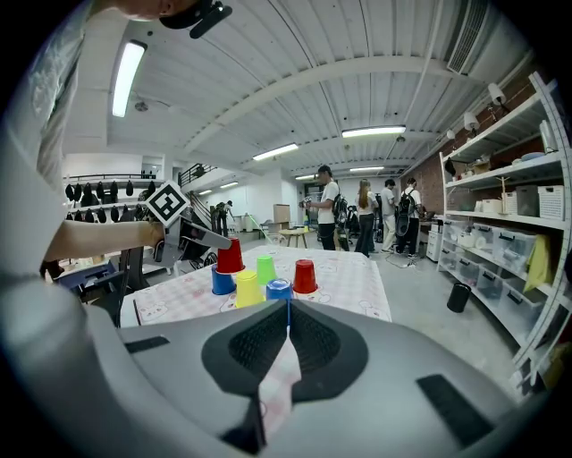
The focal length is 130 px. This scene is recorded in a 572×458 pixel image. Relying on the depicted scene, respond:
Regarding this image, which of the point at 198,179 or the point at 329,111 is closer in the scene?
the point at 329,111

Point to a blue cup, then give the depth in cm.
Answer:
(222, 284), 33.2 cm

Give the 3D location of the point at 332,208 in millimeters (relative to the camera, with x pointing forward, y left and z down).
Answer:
(1737, -567, -326)

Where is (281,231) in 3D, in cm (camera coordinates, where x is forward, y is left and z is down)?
(223.0, 12.4, -3.4)

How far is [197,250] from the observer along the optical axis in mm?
277

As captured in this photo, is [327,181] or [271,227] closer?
[327,181]

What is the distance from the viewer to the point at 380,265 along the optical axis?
87.41 inches

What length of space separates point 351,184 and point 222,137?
4828mm

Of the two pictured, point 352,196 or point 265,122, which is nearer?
point 265,122

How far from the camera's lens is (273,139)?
2.987 metres

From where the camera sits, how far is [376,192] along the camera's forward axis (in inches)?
194.78

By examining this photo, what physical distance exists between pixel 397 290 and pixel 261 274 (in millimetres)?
1938

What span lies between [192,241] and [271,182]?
4888mm

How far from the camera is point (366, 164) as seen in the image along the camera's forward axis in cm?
427.1

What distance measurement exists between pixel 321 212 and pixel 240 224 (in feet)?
14.322

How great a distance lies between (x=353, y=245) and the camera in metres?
3.789

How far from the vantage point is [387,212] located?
2.730 m

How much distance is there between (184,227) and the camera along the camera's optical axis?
0.226 meters
